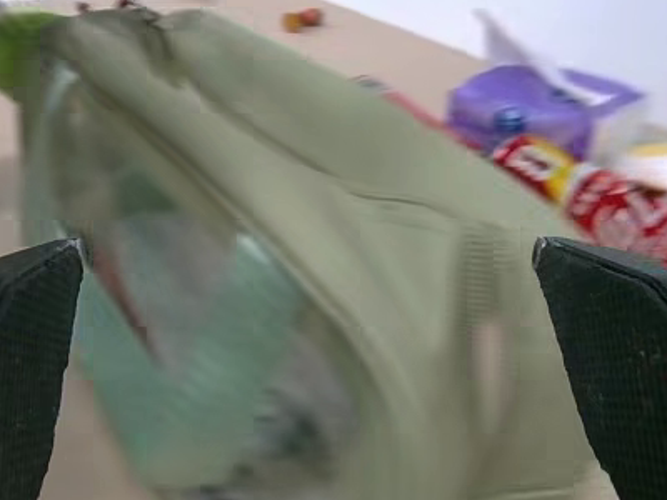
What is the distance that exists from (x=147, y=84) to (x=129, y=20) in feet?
0.109

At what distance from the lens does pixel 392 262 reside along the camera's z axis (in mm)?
132

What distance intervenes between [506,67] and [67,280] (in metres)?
0.505

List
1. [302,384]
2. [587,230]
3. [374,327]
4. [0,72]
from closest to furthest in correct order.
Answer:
[374,327], [302,384], [0,72], [587,230]

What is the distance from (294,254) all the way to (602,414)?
0.202 feet

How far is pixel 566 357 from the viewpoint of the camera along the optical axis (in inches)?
3.96

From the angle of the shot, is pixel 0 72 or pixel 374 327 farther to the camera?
pixel 0 72

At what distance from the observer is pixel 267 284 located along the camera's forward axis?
153 mm

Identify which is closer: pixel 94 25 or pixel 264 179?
pixel 264 179

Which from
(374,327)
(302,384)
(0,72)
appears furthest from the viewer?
(0,72)

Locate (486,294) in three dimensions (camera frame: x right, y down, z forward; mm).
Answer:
(29, 8, 131)

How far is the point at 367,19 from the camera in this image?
2.748ft

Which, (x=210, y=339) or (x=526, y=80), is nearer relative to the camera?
(x=210, y=339)

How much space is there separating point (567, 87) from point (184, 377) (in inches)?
15.90

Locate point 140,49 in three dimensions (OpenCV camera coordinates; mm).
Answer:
(-54, -57, 177)

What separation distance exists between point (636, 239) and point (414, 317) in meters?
0.330

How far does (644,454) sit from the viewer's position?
0.082 meters

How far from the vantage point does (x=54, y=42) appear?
19.1 centimetres

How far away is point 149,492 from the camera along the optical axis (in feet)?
0.778

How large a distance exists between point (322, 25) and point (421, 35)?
0.121 meters

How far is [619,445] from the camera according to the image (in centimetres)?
8.7

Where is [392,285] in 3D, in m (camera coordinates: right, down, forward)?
(0.011, 0.007, 0.130)

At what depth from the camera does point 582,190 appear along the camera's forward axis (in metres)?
0.436
